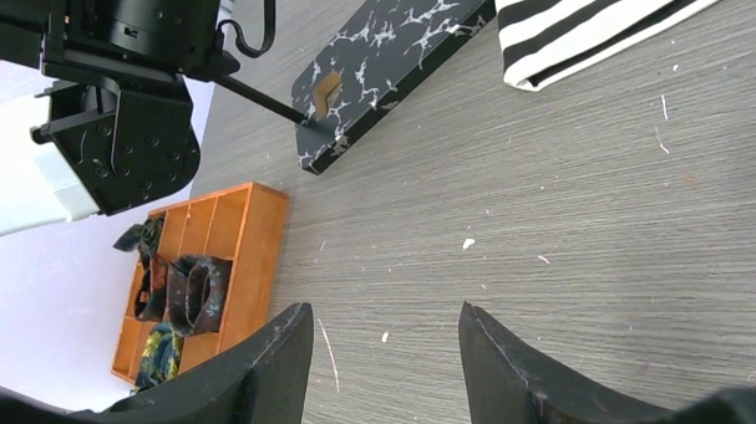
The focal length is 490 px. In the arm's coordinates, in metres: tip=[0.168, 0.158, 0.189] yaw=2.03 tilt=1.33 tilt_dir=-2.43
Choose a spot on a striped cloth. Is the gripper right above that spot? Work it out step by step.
Striped cloth: pixel (571, 9)
Where the gripper would land: (620, 368)
Gap right in the picture ≈ 0.011 m (measured in the arm's xy plane; from this camera angle, the point appears left of the landing spot)
Gap up in the picture ≈ 0.242 m
Picture right, in the arm's axes = (cos(yaw), sin(yaw)) = (cos(2.03), sin(2.03)) = (-0.443, 0.896)
Picture up, in the arm's axes = (-sin(yaw), cos(yaw)) = (-0.896, -0.443)
Move = gap right × picture right + gap up × picture up = 0.011 × (-0.443, 0.896) + 0.242 × (-0.896, -0.443) = (-0.222, -0.097) m
Target = tip + move = (0.168, 0.158) + (-0.222, -0.097) = (-0.054, 0.061) m
Length of the move = √((-0.222)² + (-0.097)²) = 0.242 m
Lined up (within 0.02 m)? 0.242 ≥ 0.02, so no
